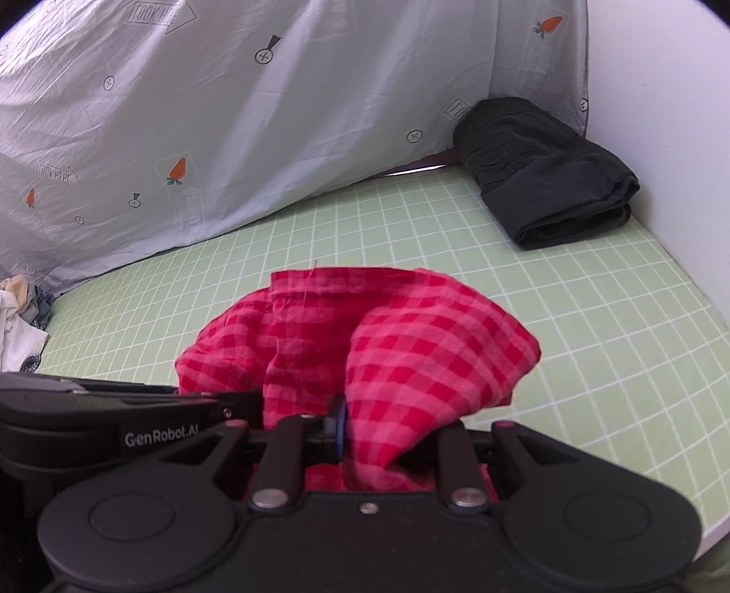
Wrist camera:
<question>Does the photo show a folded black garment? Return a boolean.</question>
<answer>true</answer>
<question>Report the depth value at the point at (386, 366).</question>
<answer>10.4 cm</answer>
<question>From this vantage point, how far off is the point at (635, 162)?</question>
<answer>36.1 cm</answer>
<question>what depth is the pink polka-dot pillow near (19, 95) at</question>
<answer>not in frame</answer>
